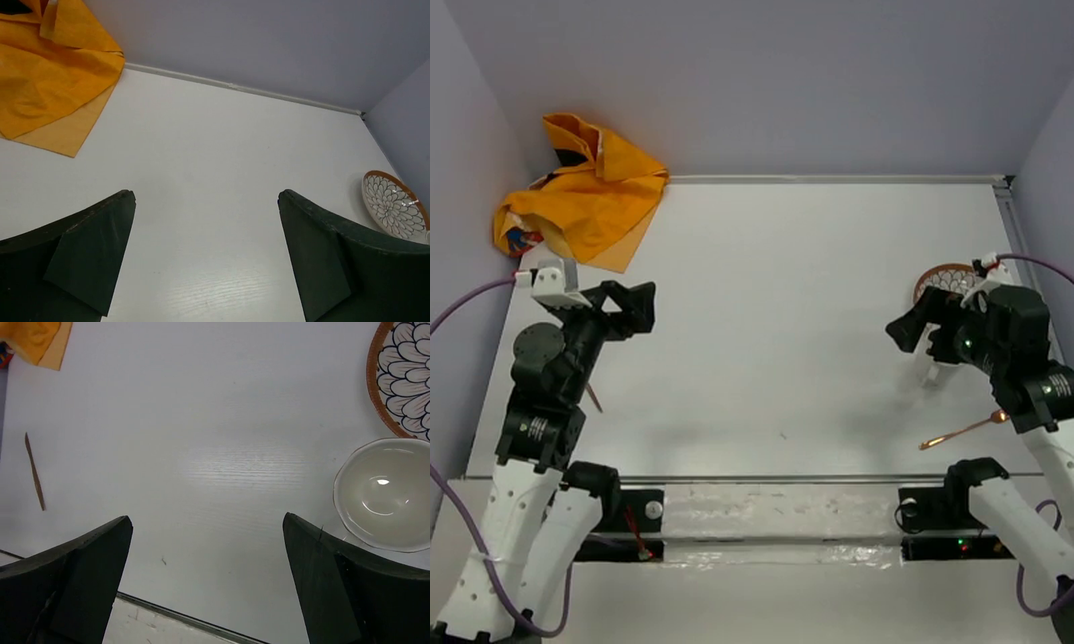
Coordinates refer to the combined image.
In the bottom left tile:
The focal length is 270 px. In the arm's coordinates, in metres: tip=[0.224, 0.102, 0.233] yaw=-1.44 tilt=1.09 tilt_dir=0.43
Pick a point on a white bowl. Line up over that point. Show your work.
White bowl: at (383, 493)
Going straight down, the gripper lands at: (294, 519)
Gap right in the picture: about 0.096 m
Gap up in the picture: about 0.026 m
Picture right, in the arm's axes = (cos(yaw), sin(yaw)) = (cos(-1.44), sin(-1.44)) = (0.130, -0.991)
Picture up, in the arm's axes = (-sin(yaw), cos(yaw)) = (0.991, 0.130)
Move = gap right * picture right + gap up * picture up = 0.096 * (0.130, -0.991) + 0.026 * (0.991, 0.130) = (0.038, -0.092) m
New position = tip + move = (0.224, 0.102) + (0.038, -0.092) = (0.262, 0.010) m
Length of the move = sqrt(0.038^2 + (-0.092)^2) = 0.100 m
Lined up before moving (within 0.02 m)? 0.100 >= 0.02, so no
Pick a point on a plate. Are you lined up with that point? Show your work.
Plate: at (403, 376)
Going straight down, the gripper lands at: (294, 519)
Gap right in the picture: about 0.124 m
Gap up in the picture: about 0.148 m
Picture right, in the arm's axes = (cos(yaw), sin(yaw)) = (cos(-1.44), sin(-1.44)) = (0.130, -0.991)
Picture up, in the arm's axes = (-sin(yaw), cos(yaw)) = (0.991, 0.130)
Move = gap right * picture right + gap up * picture up = 0.124 * (0.130, -0.991) + 0.148 * (0.991, 0.130) = (0.163, -0.104) m
New position = tip + move = (0.224, 0.102) + (0.163, -0.104) = (0.387, -0.002) m
Length of the move = sqrt(0.163^2 + (-0.104)^2) = 0.193 m
Lined up (within 0.02 m)? 0.193 >= 0.02, so no
